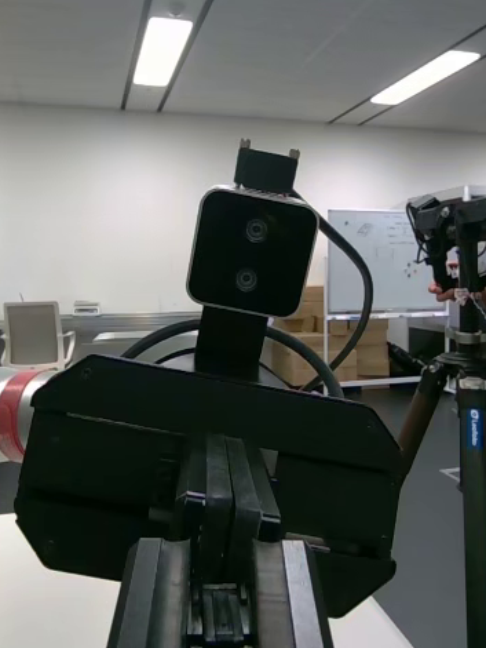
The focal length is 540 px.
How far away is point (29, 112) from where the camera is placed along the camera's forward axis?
4.707 metres

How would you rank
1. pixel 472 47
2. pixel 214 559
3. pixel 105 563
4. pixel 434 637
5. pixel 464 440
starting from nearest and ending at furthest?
1. pixel 214 559
2. pixel 105 563
3. pixel 464 440
4. pixel 434 637
5. pixel 472 47

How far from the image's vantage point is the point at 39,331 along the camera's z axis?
398.3 cm

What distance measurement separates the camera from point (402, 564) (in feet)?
7.707

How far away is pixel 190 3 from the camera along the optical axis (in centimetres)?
315.8

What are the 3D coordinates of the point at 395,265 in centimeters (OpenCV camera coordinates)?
(137.6, -53.2, 489.9)

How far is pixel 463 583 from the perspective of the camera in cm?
221.2

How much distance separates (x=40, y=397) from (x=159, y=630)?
98mm

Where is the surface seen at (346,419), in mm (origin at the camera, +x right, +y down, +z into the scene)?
(32, 30, 171)

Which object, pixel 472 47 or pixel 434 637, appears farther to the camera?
pixel 472 47

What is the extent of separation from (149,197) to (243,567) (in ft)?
16.754

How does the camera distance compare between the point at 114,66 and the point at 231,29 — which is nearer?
the point at 231,29

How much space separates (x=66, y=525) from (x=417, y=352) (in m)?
5.236

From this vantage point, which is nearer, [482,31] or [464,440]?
[464,440]

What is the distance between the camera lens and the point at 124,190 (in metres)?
4.919

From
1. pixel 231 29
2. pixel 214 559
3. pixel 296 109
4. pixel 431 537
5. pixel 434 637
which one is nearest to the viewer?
pixel 214 559

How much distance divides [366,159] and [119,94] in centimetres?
264.6

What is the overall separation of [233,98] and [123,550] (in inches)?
199.95

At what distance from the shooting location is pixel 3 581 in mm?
773

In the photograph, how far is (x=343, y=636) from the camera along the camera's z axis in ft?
2.209

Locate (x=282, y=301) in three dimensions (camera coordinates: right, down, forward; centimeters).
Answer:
(1.4, -0.8, 19.3)

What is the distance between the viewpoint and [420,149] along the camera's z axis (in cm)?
586.7
